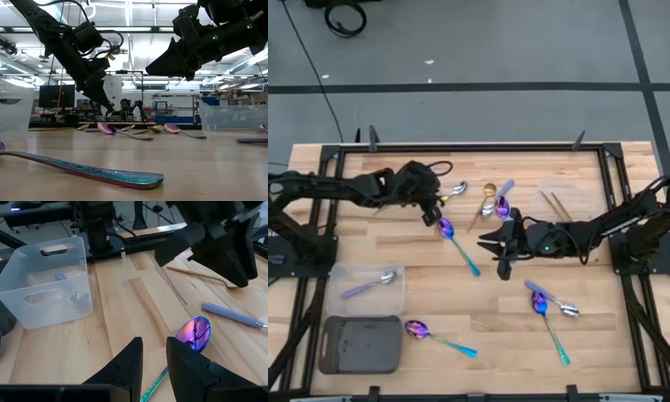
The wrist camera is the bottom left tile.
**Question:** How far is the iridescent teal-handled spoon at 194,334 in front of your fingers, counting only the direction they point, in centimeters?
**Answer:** approximately 13.4 centimeters

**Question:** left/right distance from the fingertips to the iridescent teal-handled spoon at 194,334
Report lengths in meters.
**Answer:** 0.062 meters right

